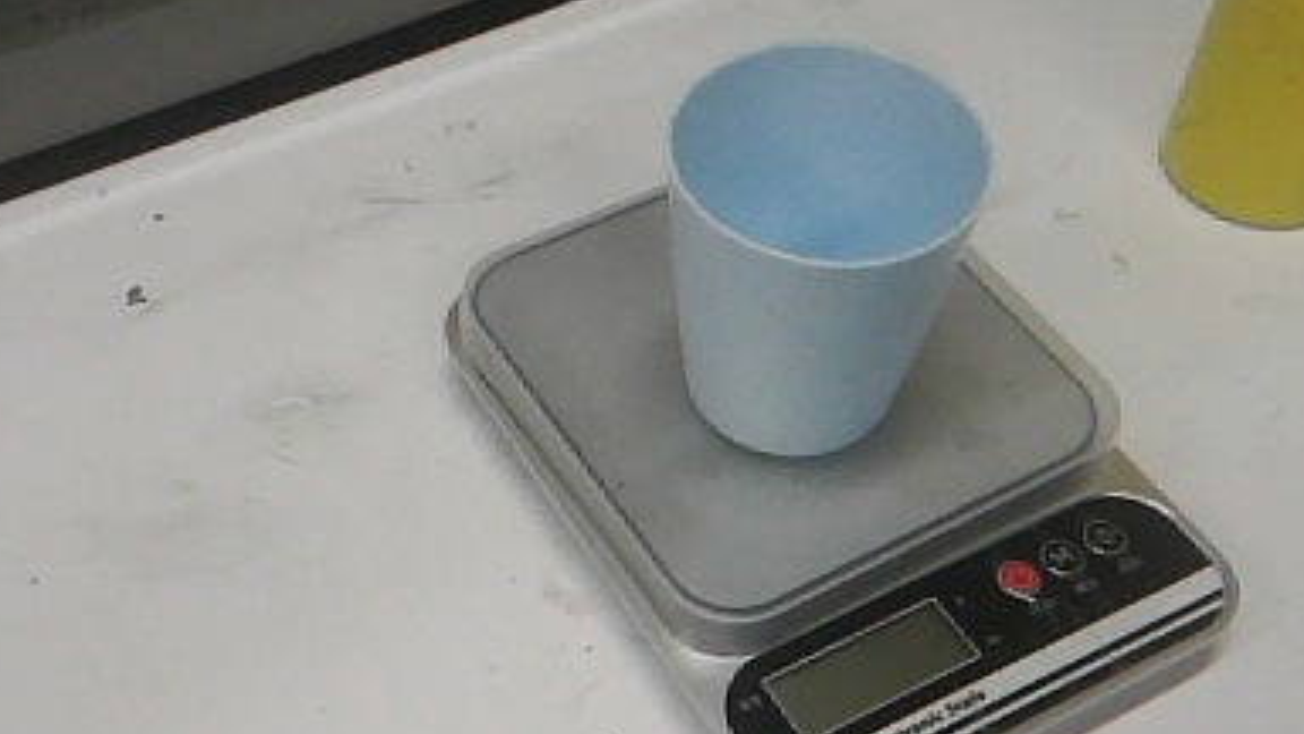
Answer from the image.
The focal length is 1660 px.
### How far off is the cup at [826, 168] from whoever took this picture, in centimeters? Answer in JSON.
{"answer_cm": 42.2}

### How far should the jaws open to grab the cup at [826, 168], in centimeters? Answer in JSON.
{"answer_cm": 6.5}

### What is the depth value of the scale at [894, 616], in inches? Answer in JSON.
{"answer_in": 16.9}

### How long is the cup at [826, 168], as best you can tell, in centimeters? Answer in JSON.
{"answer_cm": 9.9}

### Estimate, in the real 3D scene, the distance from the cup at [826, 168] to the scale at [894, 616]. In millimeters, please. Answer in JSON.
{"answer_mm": 115}

